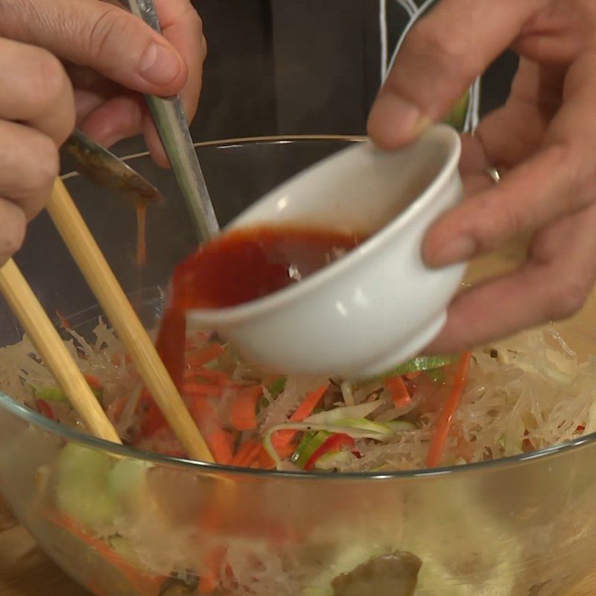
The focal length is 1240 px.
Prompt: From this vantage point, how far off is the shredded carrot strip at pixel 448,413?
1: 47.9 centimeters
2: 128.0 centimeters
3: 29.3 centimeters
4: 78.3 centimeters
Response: 1

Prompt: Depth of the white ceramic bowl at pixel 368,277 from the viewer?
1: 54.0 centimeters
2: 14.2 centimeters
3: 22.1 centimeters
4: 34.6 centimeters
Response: 4

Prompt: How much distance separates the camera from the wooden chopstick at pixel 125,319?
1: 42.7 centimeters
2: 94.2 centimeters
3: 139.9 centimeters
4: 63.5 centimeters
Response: 1

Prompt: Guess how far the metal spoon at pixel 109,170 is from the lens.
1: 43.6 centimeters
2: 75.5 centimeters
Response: 1

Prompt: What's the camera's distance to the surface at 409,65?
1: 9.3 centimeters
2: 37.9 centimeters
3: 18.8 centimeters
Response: 2

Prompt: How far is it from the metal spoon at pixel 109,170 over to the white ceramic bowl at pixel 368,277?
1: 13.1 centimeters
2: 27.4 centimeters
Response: 1

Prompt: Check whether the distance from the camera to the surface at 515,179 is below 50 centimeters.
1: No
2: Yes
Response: 2

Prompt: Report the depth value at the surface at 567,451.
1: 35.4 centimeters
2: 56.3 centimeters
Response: 1

